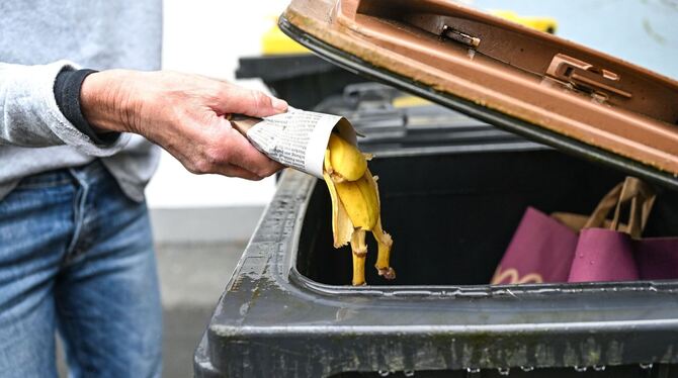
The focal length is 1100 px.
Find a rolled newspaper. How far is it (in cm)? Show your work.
Position in the image: (294, 136)
Edge pixels: (231, 123), (356, 142)
Apparent size = sqrt((356 - 231)^2 + (142 - 123)^2) = 126 px
Physical size: about 11.7 cm
Depth = focal length * physical size / apparent size = 1100 * 11.7 / 126 = 102.1 cm
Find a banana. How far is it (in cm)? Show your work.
Position in the image: (355, 206)
Edge pixels: (333, 133), (382, 275)
Apparent size = sqrt((382 - 333)^2 + (275 - 133)^2) = 150 px
Physical size: about 14.2 cm
Depth = focal length * physical size / apparent size = 1100 * 14.2 / 150 = 104.1 cm
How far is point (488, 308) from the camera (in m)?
0.932
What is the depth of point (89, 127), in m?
1.118
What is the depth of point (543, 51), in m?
1.099
